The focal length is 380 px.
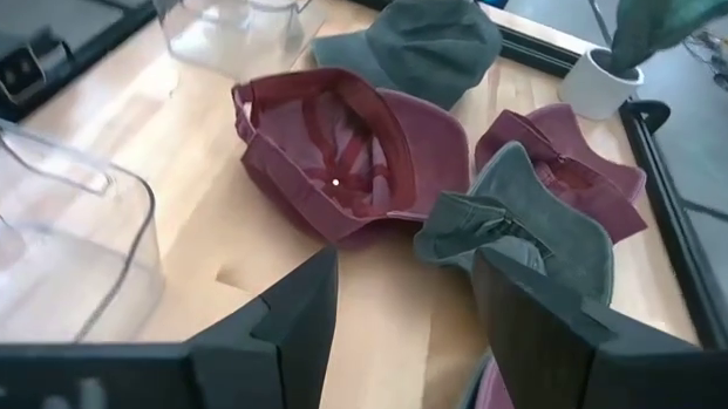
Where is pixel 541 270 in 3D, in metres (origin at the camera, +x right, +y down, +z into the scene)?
(0.149, 0.055, 0.323)

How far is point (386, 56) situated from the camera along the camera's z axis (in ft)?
1.63

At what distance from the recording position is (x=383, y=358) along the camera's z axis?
31.5 centimetres

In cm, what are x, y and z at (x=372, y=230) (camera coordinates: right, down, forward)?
(0.8, 2.6, 38.8)

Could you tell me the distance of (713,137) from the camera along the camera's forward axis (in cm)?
265.3

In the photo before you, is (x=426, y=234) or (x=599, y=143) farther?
(x=599, y=143)

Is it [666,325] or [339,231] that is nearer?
[339,231]

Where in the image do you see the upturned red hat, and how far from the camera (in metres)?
[347, 152], 0.419 metres

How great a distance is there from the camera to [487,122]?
1.811ft

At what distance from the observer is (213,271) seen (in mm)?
323

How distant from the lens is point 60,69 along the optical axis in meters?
0.40

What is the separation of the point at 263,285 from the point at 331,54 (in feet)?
1.04

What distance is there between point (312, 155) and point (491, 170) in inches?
7.10

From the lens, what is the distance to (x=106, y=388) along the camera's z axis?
0.119 feet

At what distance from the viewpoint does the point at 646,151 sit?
0.59m

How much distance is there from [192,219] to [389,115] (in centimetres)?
22.8

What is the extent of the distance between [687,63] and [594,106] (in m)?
3.83

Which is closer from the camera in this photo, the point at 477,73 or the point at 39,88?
the point at 39,88
